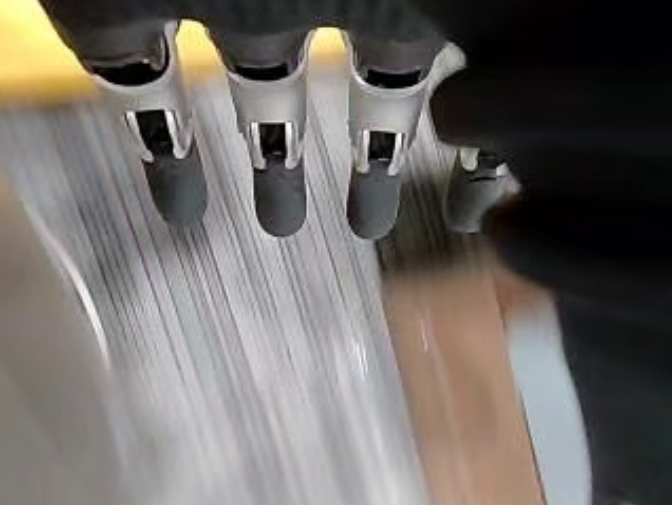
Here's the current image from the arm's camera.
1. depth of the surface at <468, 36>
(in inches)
Somewhere near 2.6 inches.
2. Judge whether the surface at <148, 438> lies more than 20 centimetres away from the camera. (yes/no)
Yes
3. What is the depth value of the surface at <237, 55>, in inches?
It's 4.7 inches away.
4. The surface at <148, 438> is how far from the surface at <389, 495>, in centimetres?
They're about 25.4 centimetres apart.
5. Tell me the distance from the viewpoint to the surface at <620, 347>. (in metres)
About 0.058 metres from the camera.
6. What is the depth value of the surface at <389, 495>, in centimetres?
Somewhere near 63.6 centimetres.
